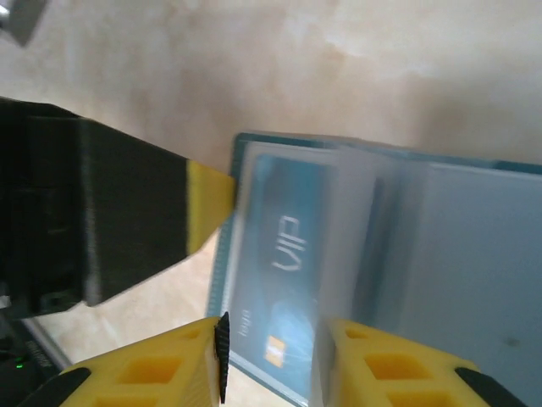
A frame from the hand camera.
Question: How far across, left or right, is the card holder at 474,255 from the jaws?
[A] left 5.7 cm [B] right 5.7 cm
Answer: B

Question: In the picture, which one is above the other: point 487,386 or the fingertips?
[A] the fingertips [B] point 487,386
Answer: A

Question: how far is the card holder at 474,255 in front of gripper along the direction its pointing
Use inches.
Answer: 0.3 in.

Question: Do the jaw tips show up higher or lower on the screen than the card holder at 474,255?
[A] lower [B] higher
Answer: A

